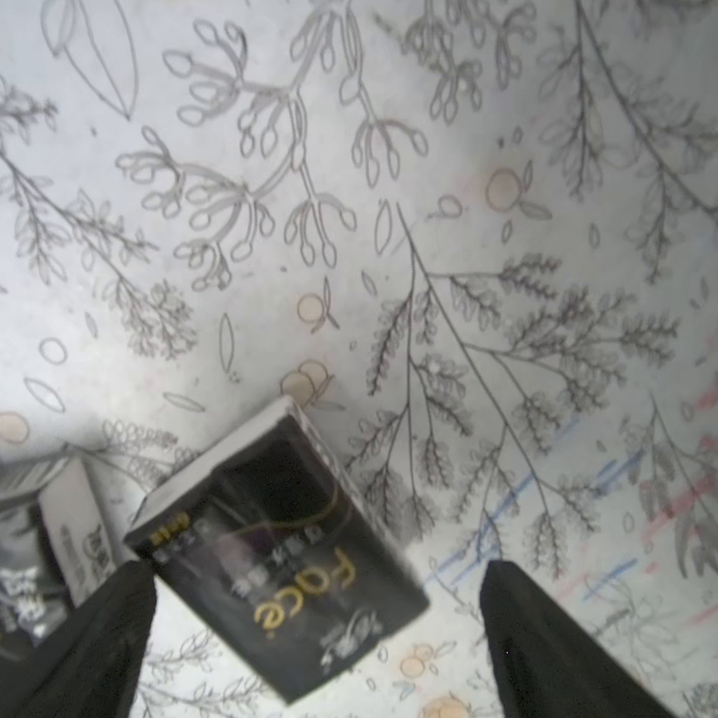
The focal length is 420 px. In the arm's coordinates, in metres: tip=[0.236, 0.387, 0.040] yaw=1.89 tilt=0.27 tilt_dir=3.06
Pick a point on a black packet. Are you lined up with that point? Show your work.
Black packet: at (255, 536)
Going straight down, the gripper lands at: (319, 574)
Gap right in the picture ~ -0.015 m
Gap up in the picture ~ 0.011 m
Picture right, in the arm's axes = (cos(yaw), sin(yaw)) = (cos(1.89), sin(1.89)) = (-0.314, 0.949)
Picture up, in the arm's axes = (-sin(yaw), cos(yaw)) = (-0.949, -0.314)
Move = gap right * picture right + gap up * picture up = -0.015 * (-0.314, 0.949) + 0.011 * (-0.949, -0.314) = (-0.006, -0.018) m
New position = tip + move = (0.236, 0.387) + (-0.006, -0.018) = (0.230, 0.369) m
Length of the move = sqrt((-0.006)**2 + (-0.018)**2) = 0.019 m
Lined up (within 0.02 m)? 0.019 < 0.02, so yes
